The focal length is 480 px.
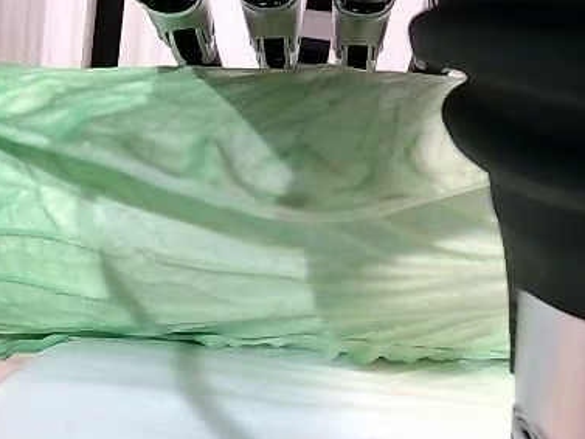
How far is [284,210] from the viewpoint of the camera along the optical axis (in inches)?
4.43

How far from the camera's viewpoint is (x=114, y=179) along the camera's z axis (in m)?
0.12

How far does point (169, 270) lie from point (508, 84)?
0.283ft

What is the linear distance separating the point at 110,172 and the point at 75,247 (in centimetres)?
2.0

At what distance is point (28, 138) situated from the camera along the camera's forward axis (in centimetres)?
11.9

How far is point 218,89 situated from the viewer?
119 millimetres

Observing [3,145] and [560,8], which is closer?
[560,8]

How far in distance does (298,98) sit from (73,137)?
5.4cm

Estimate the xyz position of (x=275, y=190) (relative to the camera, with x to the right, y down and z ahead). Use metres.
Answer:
(-0.004, -0.007, 0.112)

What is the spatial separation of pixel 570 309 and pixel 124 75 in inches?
4.34

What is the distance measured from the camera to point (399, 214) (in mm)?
112

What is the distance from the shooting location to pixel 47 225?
0.390 feet

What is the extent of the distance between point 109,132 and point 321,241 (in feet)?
0.18

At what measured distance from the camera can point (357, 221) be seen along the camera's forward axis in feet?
0.37

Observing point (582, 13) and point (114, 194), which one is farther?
point (114, 194)

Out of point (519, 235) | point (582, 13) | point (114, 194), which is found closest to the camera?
point (582, 13)

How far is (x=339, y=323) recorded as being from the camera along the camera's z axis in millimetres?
121

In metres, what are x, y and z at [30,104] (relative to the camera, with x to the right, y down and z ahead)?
(-0.062, -0.027, 0.120)

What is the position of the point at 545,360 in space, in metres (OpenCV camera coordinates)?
(0.038, 0.021, 0.071)

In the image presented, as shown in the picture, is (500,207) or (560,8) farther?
(500,207)

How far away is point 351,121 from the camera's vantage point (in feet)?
0.36

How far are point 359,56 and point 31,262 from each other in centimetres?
10.5

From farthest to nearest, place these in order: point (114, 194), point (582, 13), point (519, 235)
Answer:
point (114, 194) → point (519, 235) → point (582, 13)
